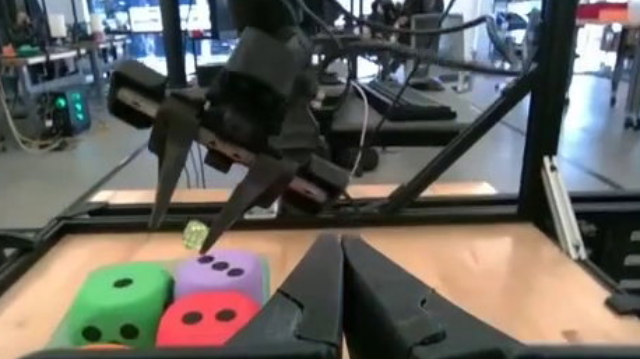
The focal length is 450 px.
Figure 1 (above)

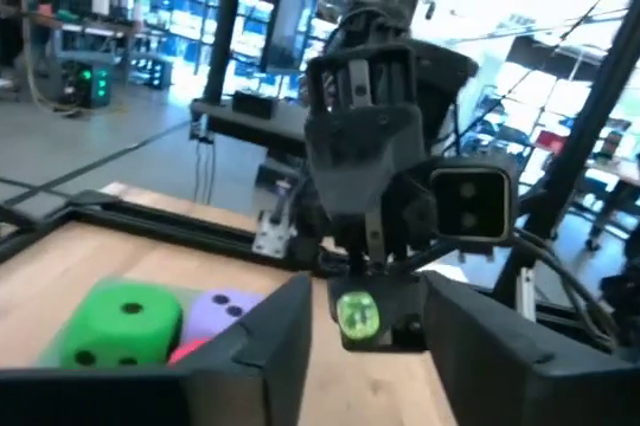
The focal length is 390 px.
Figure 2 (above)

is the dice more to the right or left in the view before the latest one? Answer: left
